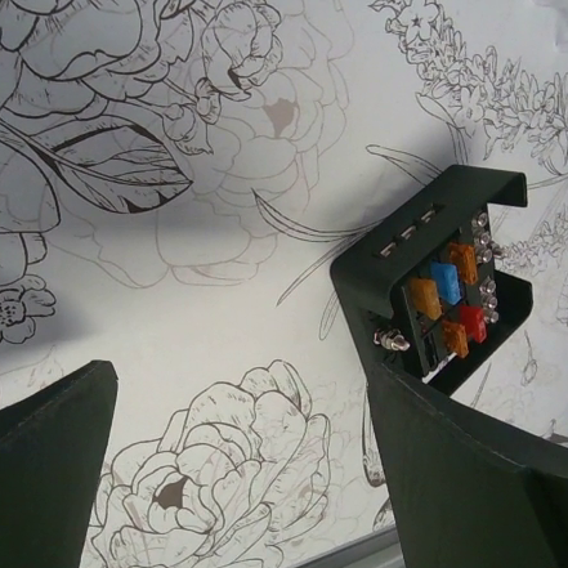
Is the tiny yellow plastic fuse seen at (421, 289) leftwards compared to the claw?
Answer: no
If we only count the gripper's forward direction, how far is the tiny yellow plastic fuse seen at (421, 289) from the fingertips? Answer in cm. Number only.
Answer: 5.6
